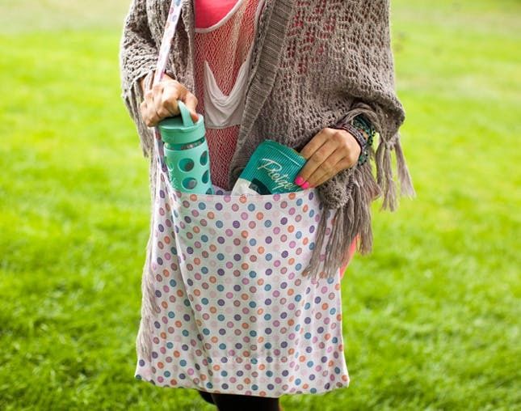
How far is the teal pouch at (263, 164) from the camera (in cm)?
232.8
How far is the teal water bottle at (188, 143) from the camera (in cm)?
224.9
